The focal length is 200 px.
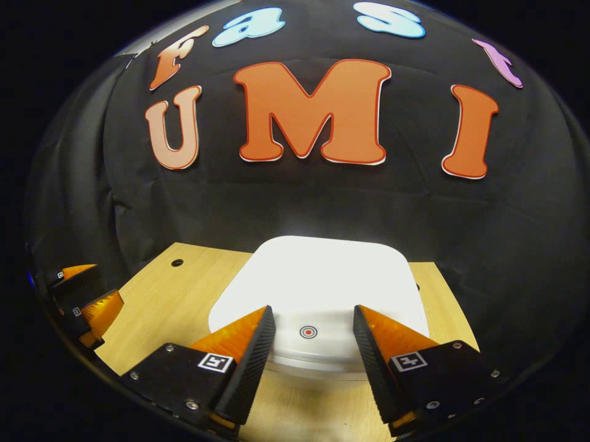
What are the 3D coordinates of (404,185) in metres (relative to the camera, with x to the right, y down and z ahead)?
(0.264, -0.102, 0.419)

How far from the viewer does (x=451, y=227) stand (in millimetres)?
446

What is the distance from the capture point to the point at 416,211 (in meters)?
0.453

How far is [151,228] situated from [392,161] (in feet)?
2.958

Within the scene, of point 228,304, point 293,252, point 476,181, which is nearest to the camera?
point 228,304

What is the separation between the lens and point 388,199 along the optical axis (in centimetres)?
45.5

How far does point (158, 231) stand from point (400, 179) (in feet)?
3.037

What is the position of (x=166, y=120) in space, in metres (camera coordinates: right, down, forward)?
(-0.411, -0.358, 0.443)

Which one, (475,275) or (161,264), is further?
(161,264)

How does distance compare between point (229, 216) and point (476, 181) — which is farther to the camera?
point (229, 216)

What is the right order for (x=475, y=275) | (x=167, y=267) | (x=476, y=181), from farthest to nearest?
(x=167, y=267)
(x=475, y=275)
(x=476, y=181)

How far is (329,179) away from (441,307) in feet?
1.633

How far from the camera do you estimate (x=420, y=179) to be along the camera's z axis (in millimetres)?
399

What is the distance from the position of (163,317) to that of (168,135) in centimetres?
61.0

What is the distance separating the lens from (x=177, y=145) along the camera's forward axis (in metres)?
0.490

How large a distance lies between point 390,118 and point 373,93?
7.3cm

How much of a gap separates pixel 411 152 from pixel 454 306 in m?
0.482

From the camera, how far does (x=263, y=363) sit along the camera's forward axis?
91mm

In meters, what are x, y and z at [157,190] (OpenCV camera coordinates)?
(-0.537, -0.137, 0.623)

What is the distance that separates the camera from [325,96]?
333 mm

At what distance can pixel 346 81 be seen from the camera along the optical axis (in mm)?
300

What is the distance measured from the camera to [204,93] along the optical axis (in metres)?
0.374

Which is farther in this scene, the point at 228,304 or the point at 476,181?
the point at 476,181
